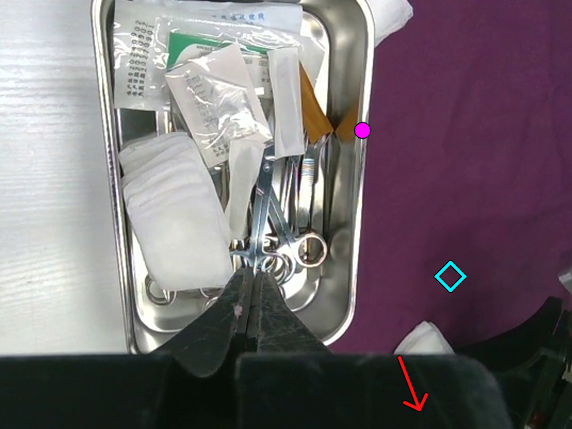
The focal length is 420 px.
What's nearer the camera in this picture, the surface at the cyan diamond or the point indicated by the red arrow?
point indicated by the red arrow
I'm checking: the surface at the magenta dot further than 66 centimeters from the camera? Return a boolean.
false
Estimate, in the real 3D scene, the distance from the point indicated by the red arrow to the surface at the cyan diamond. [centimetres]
39.3
